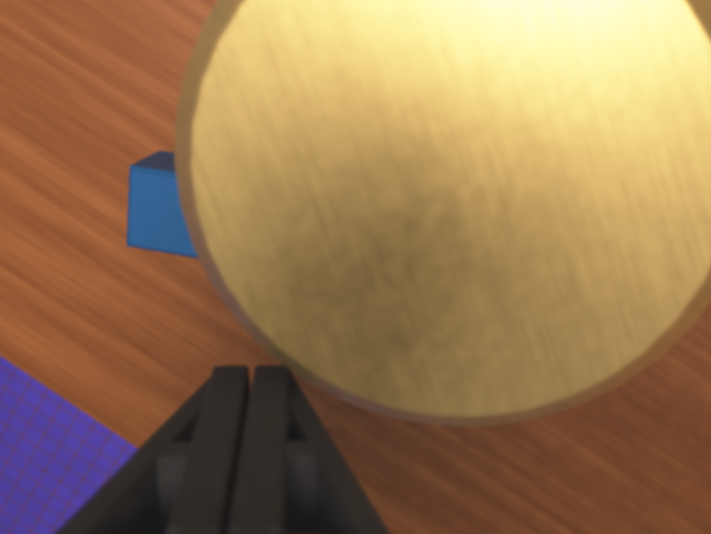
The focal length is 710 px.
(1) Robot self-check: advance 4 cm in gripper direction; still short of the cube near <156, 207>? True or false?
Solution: True
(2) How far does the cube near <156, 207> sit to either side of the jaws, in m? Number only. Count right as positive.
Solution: -0.033
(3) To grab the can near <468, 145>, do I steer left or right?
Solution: right
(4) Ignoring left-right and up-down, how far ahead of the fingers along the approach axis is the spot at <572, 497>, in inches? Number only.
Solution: 3.4
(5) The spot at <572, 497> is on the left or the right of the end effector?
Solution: right
